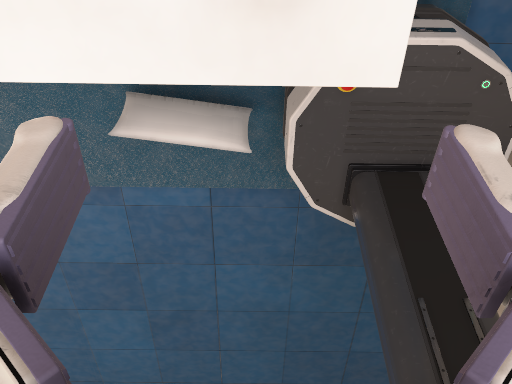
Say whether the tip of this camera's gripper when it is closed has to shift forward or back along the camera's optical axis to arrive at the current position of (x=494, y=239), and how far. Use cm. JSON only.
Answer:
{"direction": "back", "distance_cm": 3.4}

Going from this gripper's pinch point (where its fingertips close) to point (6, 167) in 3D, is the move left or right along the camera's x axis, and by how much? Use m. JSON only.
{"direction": "left", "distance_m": 0.057}

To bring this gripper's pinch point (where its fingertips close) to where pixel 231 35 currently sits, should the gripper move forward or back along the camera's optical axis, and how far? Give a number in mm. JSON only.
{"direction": "forward", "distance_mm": 395}

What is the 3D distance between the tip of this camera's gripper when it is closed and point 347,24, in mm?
433

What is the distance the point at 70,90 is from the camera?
137.9cm

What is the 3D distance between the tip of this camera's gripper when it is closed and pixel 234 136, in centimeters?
113.6

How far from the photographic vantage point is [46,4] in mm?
510

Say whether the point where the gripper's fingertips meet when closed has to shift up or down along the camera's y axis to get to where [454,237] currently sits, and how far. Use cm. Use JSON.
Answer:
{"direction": "down", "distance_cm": 2.1}

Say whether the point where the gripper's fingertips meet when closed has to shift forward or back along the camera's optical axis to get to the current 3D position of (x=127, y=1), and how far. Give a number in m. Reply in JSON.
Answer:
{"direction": "forward", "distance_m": 0.372}

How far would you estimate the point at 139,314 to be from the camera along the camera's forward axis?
2.096 meters

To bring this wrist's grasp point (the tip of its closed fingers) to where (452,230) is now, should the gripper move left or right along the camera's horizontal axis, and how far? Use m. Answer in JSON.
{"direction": "right", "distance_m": 0.049}

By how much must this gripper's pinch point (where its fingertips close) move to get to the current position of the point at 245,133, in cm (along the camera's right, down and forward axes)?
(-2.8, -14.5, 115.9)

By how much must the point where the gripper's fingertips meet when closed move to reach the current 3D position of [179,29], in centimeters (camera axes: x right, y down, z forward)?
(-8.3, -16.5, 39.1)

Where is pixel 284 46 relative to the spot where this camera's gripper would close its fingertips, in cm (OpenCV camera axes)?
(3.1, -15.0, 40.3)

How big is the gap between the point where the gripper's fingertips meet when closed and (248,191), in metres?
1.510

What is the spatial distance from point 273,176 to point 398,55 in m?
1.042

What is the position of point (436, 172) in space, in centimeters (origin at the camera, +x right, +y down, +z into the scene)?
(4.9, -0.5, 13.4)

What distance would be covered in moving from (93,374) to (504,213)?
262.6 centimetres

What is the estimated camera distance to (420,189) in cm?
116.4

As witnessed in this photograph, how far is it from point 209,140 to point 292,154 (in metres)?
0.213
